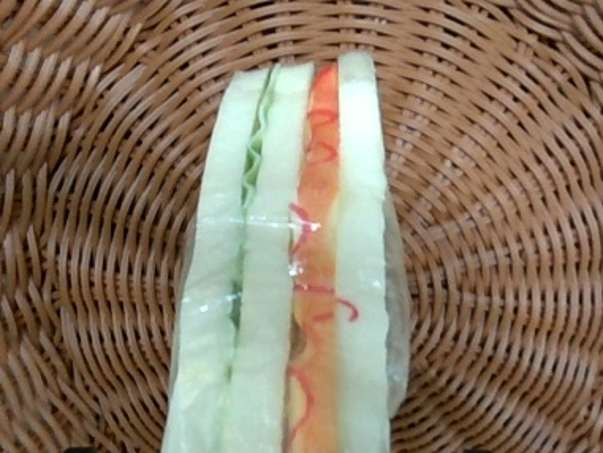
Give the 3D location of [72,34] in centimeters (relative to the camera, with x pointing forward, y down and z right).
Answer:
(19.9, -6.0, -7.2)

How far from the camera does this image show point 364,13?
8.16 inches

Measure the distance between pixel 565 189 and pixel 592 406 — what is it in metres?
0.086

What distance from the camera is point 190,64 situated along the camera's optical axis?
215 millimetres

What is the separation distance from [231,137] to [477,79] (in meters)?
0.089

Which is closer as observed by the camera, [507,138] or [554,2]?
[554,2]

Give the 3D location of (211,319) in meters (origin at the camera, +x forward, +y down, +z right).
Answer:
(0.141, 0.021, -0.021)

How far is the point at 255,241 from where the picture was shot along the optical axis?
15.1 cm

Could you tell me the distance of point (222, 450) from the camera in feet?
0.409

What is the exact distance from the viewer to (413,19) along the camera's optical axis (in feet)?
0.678

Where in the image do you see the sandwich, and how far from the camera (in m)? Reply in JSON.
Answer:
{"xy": [285, 350], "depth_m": 0.135}

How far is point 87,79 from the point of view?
0.703 ft

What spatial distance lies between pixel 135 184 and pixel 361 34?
0.310 ft

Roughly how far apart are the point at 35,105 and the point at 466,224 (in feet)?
0.493

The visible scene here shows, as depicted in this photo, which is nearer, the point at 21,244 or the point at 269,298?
the point at 269,298

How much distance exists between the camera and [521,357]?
21.9cm

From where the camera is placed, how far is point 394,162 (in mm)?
214

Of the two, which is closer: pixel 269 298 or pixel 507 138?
pixel 269 298
